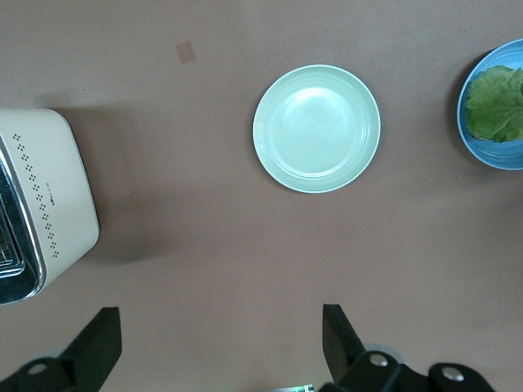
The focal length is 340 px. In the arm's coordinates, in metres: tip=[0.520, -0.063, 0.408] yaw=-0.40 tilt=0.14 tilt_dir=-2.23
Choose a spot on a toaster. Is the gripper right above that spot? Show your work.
Toaster: at (29, 219)
Going straight down, the gripper lands at: (247, 167)
Error right in the image: about -0.261 m
Error up in the image: about -0.030 m
Image right, in the arm's axes = (cos(yaw), sin(yaw)) = (cos(-0.40), sin(-0.40)) = (0.921, -0.389)
Image up, in the arm's axes = (-sin(yaw), cos(yaw)) = (0.389, 0.921)
Move = error right * image right + error up * image up = -0.261 * (0.921, -0.389) + (-0.030) * (0.389, 0.921) = (-0.252, 0.074) m
Target = tip + move = (0.520, -0.063) + (-0.252, 0.074) = (0.268, 0.011) m
Length of the move = sqrt((-0.252)^2 + 0.074^2) = 0.263 m
Lined up (within 0.02 m)? 0.263 >= 0.02, so no
